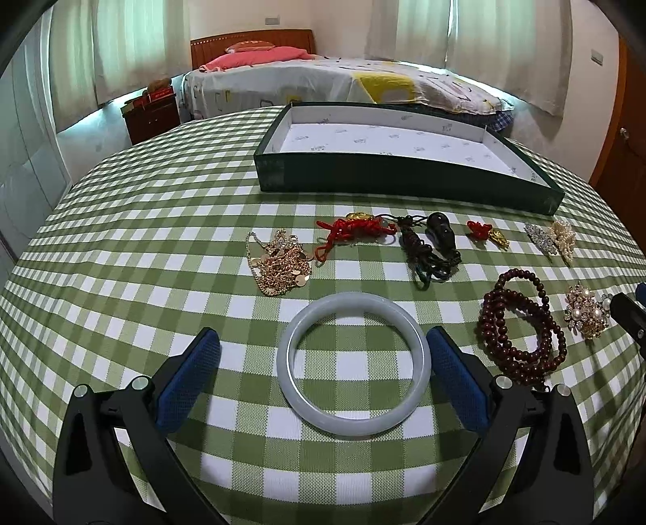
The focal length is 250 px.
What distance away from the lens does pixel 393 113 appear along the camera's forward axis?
0.32 m

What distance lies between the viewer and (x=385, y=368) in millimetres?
105

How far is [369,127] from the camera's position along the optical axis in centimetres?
32.5

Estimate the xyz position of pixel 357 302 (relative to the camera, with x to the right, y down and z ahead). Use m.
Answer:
(0.017, 0.021, 0.124)

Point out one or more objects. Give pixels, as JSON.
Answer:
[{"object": "black corded pendant", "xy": [434, 246]}, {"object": "pale jade bangle", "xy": [355, 365]}, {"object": "red knotted cord", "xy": [351, 230]}]

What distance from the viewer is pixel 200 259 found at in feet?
0.49

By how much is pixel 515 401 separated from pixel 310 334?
95 mm

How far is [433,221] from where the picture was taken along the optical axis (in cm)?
16.0

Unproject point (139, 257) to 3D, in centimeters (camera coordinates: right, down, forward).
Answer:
(-13.9, -0.3, 15.2)

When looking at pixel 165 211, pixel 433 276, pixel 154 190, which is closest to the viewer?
pixel 433 276

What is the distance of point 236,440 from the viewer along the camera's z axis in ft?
0.26

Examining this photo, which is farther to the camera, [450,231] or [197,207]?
[197,207]

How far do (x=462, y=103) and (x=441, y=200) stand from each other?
92.4 centimetres

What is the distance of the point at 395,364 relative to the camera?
10.6 cm

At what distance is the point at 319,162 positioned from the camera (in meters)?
0.18

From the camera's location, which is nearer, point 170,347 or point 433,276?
point 170,347

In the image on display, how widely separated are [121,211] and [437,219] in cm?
29.7

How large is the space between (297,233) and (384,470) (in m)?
0.15
